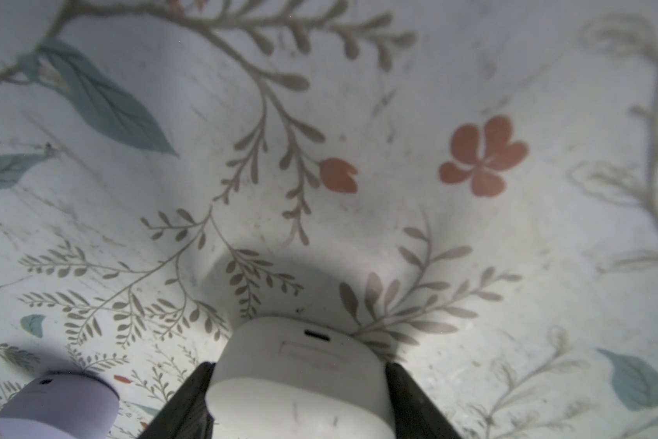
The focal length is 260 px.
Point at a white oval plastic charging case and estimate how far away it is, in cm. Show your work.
Location: (298, 390)
Opposite edges: (218, 359), (393, 420)
Size in the image = sqrt((393 - 218)^2 + (420 - 359)^2) = 185 px
True size ≈ 5.3 cm
Depth = focal length * true size / size in the image = 260 * 5.3 / 185 = 7.4 cm
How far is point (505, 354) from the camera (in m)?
0.085
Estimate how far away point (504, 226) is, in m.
0.064
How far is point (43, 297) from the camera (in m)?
0.113
